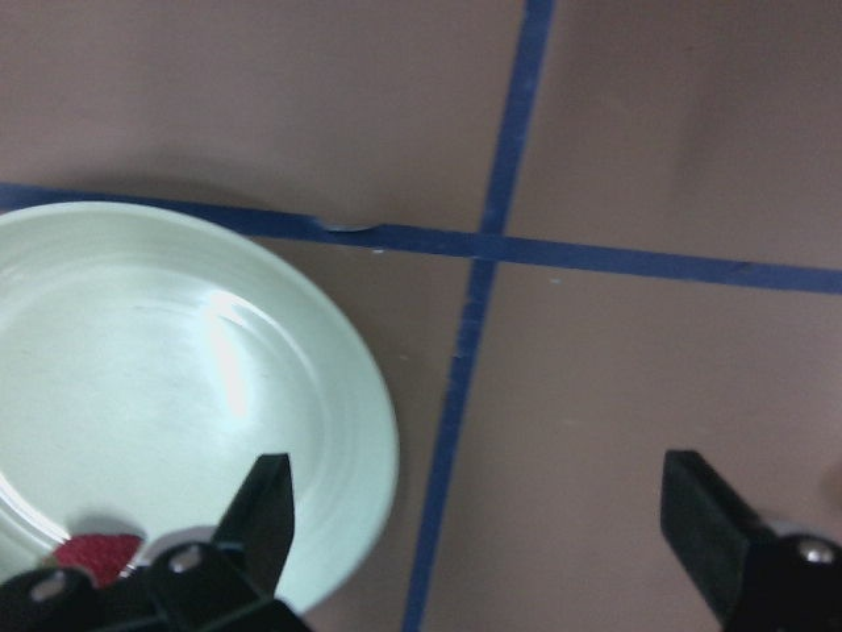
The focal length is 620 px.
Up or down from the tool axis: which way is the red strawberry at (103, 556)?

down

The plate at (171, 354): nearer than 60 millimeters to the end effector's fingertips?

no

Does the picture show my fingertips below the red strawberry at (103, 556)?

no

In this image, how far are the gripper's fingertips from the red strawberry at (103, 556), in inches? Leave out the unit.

7.1

